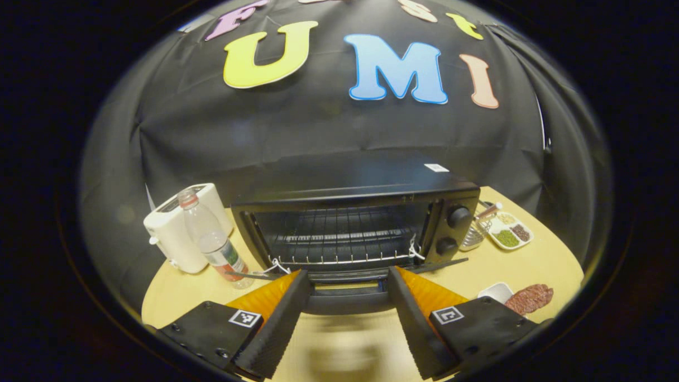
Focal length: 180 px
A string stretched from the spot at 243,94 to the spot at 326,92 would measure 26.4cm.
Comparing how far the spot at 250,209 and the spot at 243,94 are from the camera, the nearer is the spot at 250,209.
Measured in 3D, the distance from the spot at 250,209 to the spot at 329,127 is 39.4cm.
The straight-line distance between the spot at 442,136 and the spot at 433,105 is 12.8cm.
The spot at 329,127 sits 50.3cm from the camera.
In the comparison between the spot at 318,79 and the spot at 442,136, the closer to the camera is the spot at 318,79.
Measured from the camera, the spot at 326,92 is 45.7cm away.
